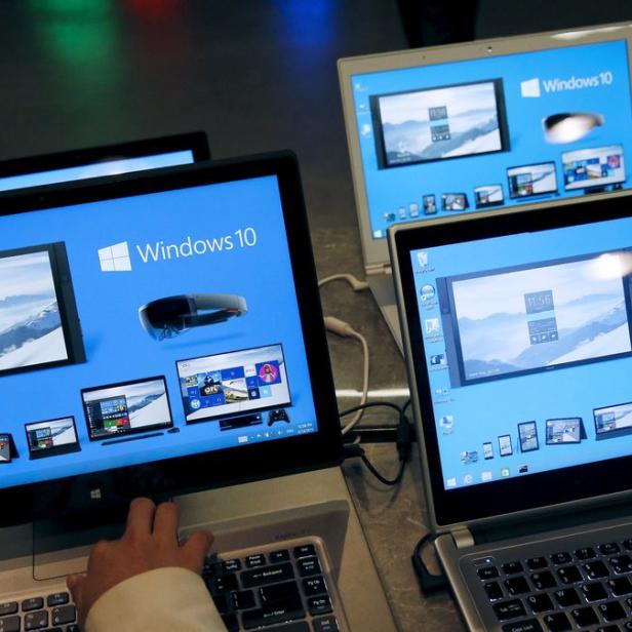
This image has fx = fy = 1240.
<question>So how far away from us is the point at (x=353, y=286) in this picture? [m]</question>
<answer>approx. 1.100 meters</answer>
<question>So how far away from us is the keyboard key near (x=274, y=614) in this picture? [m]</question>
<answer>approx. 0.745 meters</answer>
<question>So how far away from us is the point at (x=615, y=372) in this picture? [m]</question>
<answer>approx. 0.800 meters</answer>
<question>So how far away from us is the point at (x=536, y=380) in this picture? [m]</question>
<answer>approx. 0.792 meters</answer>
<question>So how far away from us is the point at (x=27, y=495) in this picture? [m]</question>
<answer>approx. 0.787 meters</answer>
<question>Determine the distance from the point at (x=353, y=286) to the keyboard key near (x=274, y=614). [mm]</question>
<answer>approx. 414 millimeters</answer>
